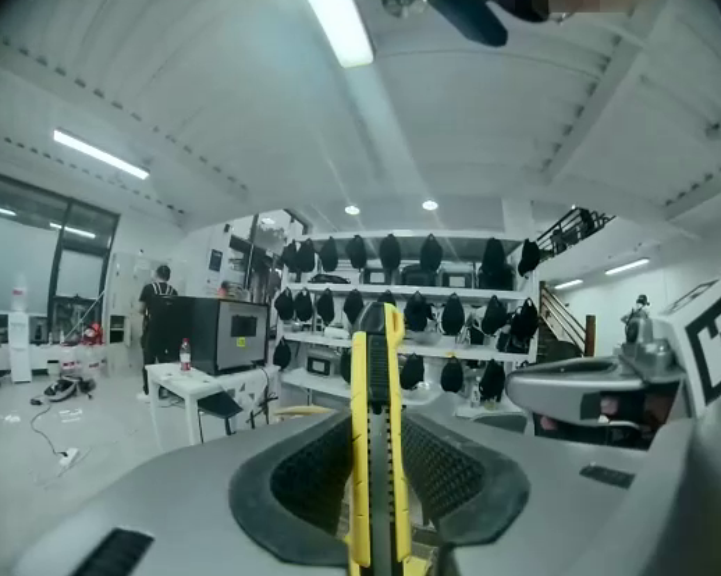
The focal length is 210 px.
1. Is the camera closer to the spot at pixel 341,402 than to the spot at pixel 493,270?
no
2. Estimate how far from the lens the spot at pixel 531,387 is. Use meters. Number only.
0.12
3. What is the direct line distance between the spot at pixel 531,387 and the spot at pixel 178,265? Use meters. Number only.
4.85
